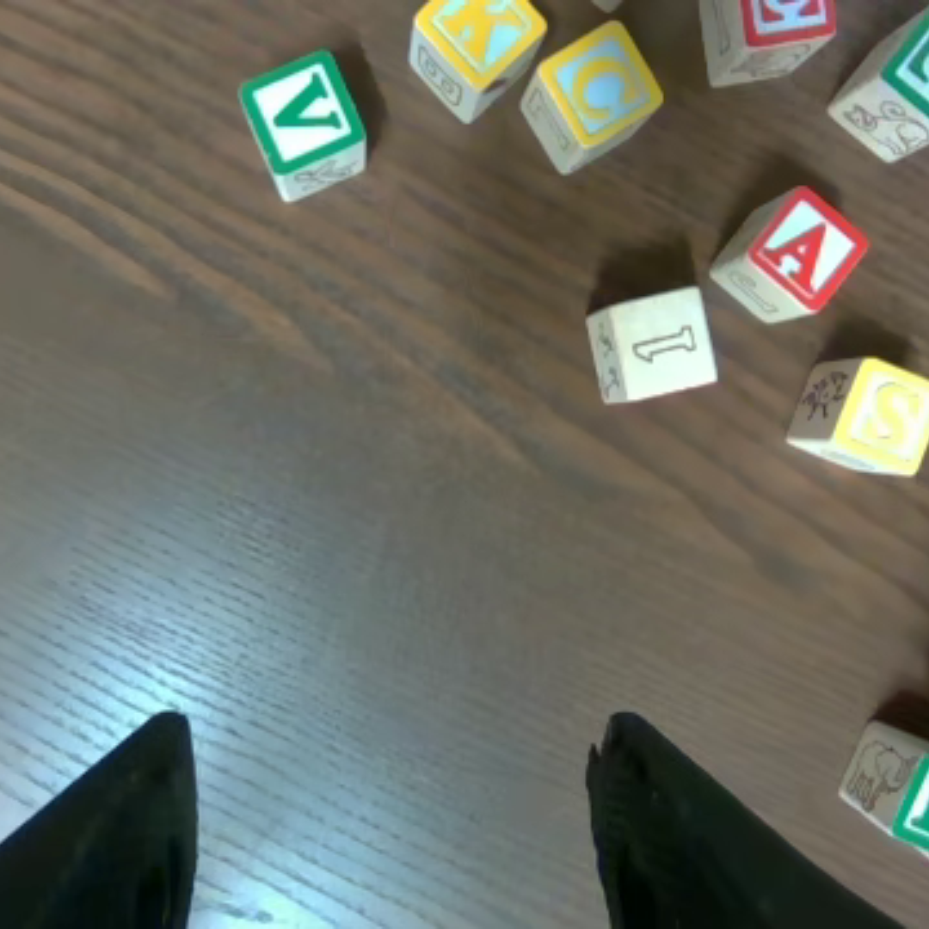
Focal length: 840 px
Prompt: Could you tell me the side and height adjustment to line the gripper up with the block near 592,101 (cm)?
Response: The move is 6.2cm right and 6.0cm up.

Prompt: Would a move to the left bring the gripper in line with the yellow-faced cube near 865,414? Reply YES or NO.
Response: NO

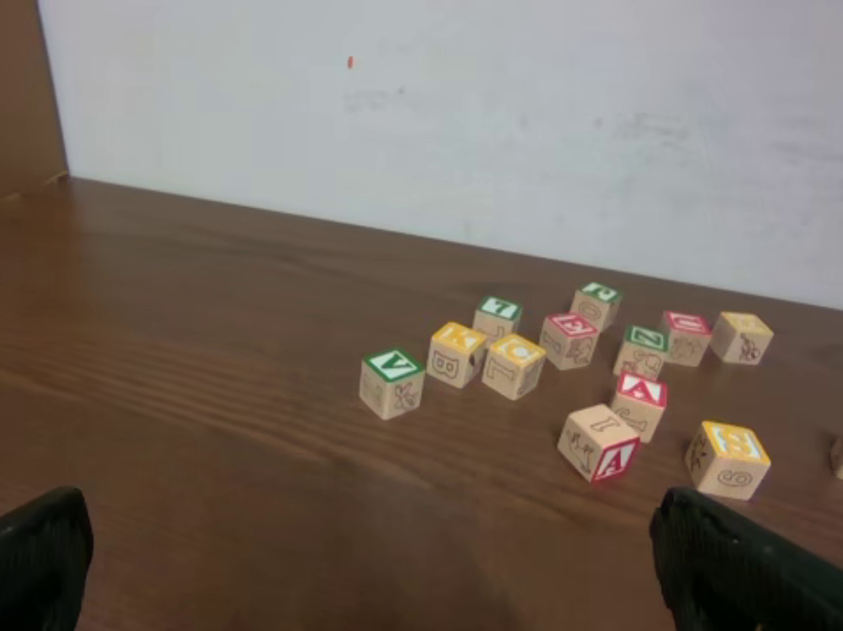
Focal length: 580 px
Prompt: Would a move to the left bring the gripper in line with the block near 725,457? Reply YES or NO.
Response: NO

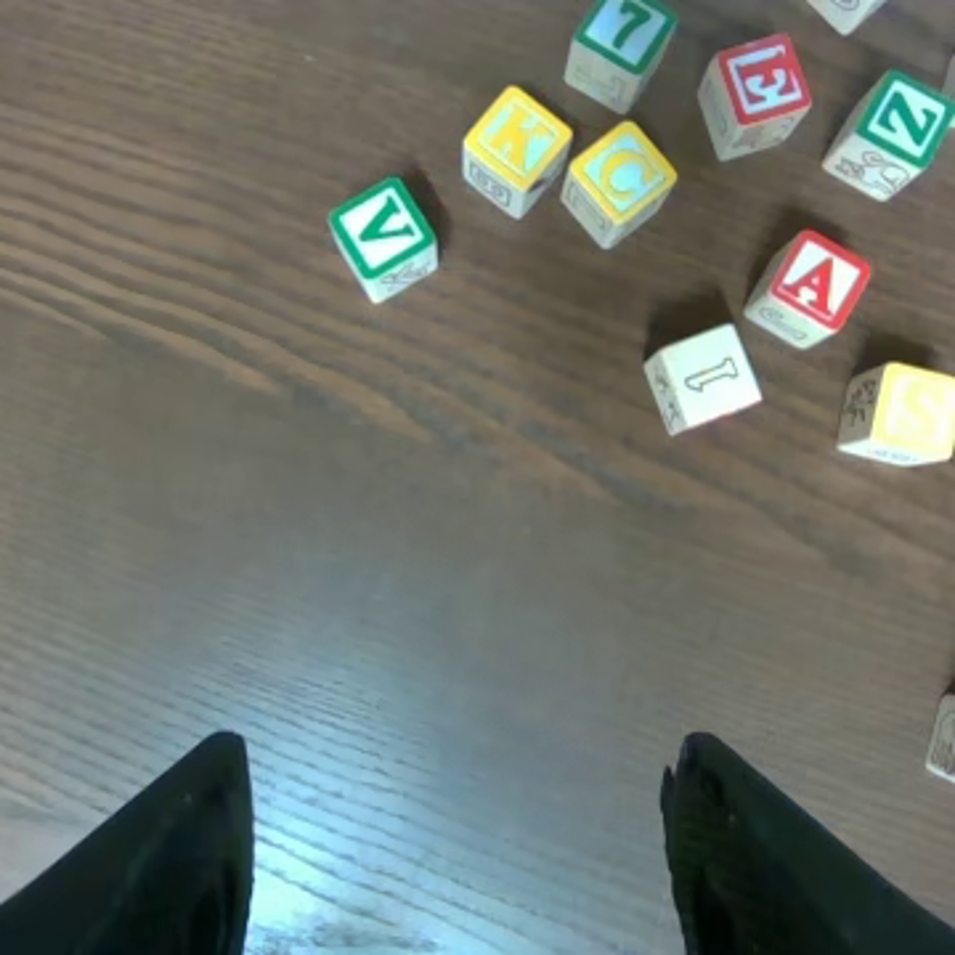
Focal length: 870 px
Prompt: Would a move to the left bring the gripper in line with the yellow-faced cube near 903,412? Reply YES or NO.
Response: NO

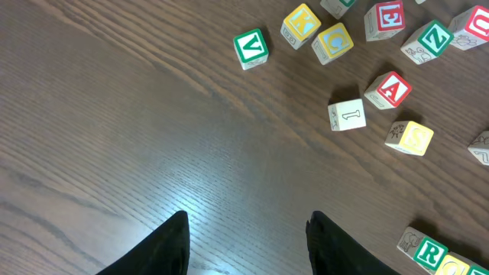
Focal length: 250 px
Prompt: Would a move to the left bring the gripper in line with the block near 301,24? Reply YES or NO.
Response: NO

